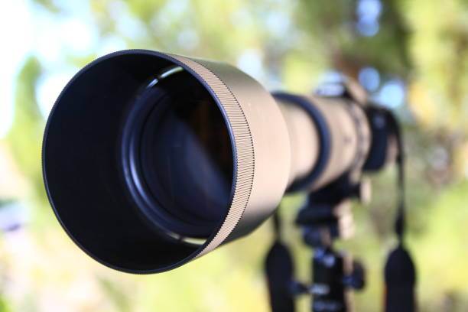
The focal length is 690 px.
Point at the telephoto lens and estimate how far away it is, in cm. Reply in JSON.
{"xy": [184, 155], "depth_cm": 46.6}
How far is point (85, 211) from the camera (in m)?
0.42
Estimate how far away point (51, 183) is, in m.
0.40
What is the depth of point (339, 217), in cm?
58.9
